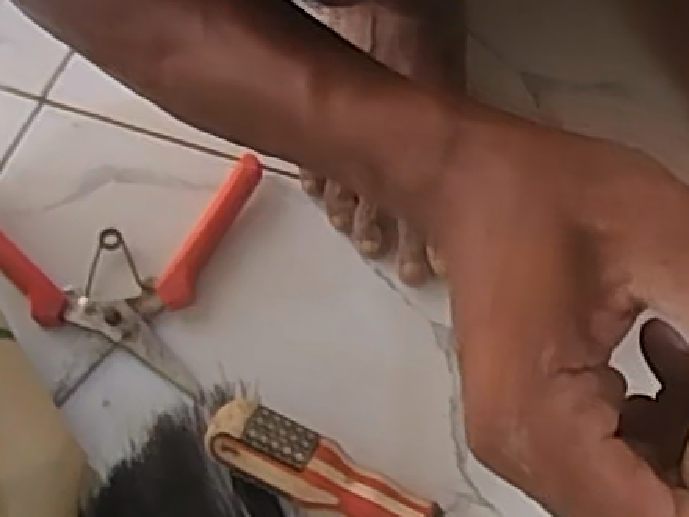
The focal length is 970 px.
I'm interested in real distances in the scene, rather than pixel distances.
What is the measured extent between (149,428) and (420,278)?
15.7 cm

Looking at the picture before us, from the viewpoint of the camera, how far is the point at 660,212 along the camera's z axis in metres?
0.22

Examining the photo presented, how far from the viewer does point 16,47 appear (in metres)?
0.60

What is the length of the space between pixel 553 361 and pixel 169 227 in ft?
1.08

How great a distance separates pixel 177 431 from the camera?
0.48 m

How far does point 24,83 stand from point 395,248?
24.7 centimetres

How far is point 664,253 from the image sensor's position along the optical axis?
22.2cm

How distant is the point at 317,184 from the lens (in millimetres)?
535

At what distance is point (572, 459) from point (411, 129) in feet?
0.34

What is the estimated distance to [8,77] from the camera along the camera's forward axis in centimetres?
58.7

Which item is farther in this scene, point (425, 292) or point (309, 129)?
point (425, 292)

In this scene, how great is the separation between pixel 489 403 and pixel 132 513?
273 millimetres

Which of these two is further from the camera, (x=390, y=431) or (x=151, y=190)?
(x=151, y=190)

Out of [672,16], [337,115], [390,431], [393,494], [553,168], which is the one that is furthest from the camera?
[672,16]

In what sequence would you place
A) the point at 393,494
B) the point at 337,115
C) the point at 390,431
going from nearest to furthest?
the point at 337,115
the point at 393,494
the point at 390,431

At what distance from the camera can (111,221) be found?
1.760 feet

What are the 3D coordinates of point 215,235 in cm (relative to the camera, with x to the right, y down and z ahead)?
(-6.9, -1.2, 52.7)

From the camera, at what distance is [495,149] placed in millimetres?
256

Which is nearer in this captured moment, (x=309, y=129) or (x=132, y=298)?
(x=309, y=129)

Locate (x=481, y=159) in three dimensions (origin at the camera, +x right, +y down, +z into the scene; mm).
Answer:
(36, -26, 257)

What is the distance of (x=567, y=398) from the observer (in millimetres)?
227

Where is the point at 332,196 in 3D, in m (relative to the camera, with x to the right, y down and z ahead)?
(-0.006, -0.034, 0.531)

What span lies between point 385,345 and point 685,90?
0.721 feet
